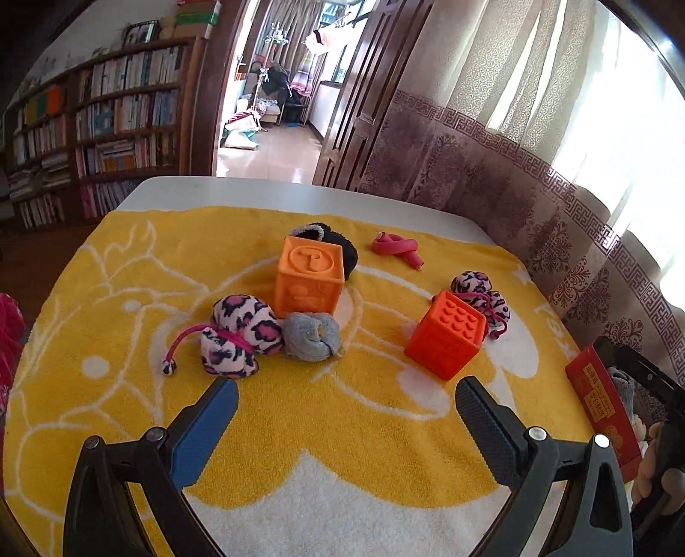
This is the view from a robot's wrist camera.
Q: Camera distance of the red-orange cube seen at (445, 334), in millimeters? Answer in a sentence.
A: The distance between the lens and the red-orange cube seen at (445, 334) is 210 millimeters.
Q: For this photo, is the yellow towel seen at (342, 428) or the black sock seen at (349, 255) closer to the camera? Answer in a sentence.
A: In the depth comparison of the yellow towel seen at (342, 428) and the black sock seen at (349, 255), the closer one is the yellow towel.
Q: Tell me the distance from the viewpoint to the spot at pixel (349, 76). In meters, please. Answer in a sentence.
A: The camera sees the spot at pixel (349, 76) at a depth of 1.127 meters.
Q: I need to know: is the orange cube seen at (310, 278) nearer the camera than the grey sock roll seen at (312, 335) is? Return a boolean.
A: False
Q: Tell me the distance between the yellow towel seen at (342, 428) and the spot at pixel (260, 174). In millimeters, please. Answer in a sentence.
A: The 3D distance between the yellow towel seen at (342, 428) and the spot at pixel (260, 174) comes to 2435 millimeters.
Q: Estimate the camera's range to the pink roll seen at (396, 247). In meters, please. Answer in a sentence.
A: The z-distance from the camera to the pink roll seen at (396, 247) is 0.340 meters.
